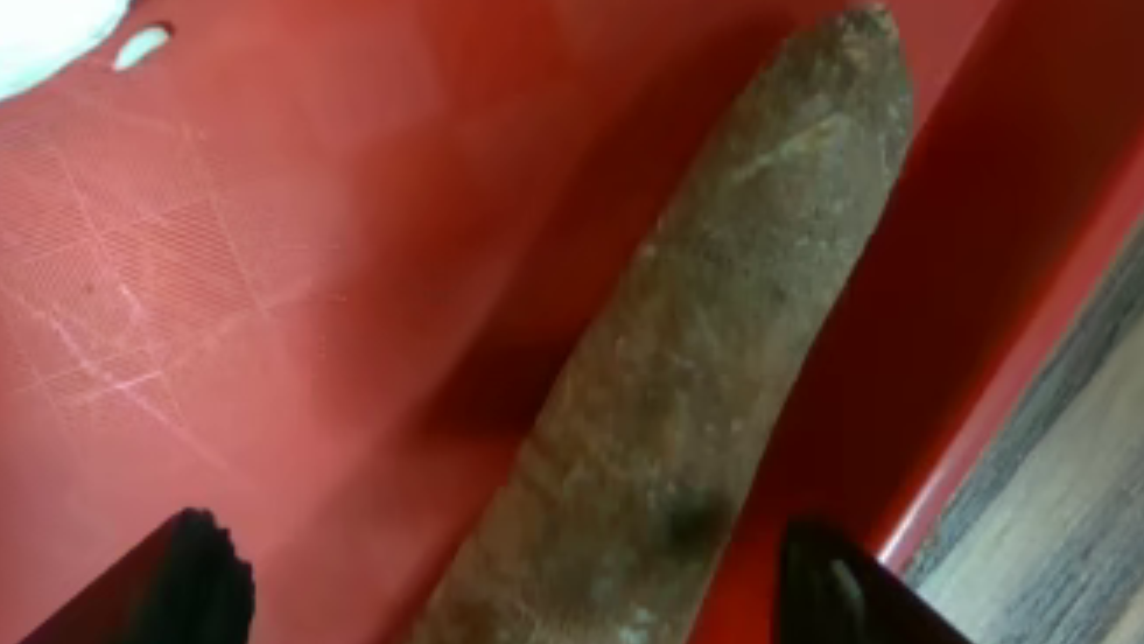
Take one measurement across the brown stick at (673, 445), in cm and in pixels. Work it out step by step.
True size ≈ 1.8 cm
Opposite edges: (562, 376), (743, 489)
Size in the image = sqrt((743 - 562)^2 + (489 - 376)^2) = 213 px
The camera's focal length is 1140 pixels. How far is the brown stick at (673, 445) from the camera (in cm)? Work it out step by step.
Depth = focal length * true size / size in the image = 1140 * 1.8 / 213 = 9.6 cm
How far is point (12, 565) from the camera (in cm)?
12.2
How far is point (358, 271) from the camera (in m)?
0.112
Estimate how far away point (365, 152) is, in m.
0.109
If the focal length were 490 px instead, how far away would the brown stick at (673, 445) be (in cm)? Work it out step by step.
Depth = focal length * true size / size in the image = 490 * 1.8 / 213 = 4.1 cm
